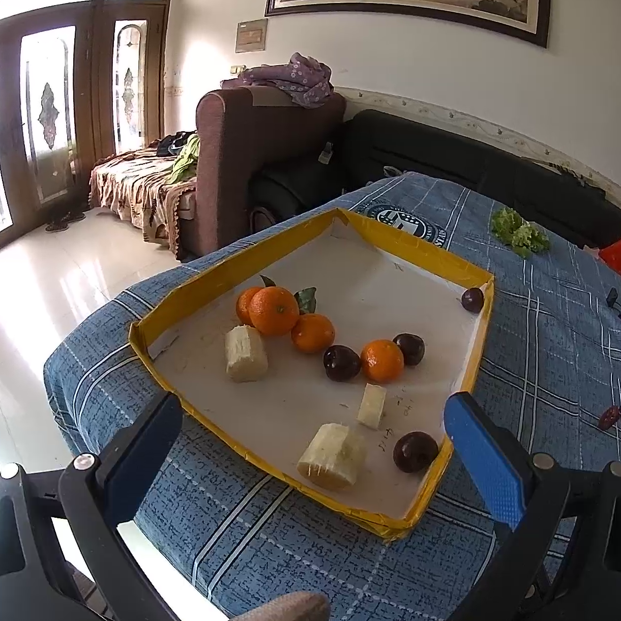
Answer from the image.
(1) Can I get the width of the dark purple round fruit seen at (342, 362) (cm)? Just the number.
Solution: 2.8
